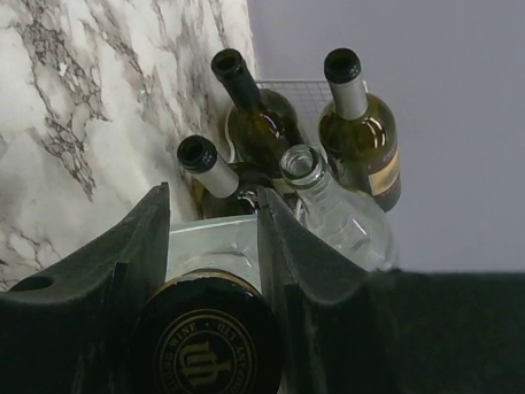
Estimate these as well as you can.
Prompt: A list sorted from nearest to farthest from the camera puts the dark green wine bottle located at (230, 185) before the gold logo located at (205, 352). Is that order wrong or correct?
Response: wrong

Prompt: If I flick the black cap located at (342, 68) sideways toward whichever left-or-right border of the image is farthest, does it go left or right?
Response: left

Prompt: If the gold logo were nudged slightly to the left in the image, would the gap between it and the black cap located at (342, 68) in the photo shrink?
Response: no

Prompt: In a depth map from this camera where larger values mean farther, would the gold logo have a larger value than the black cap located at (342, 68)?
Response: no

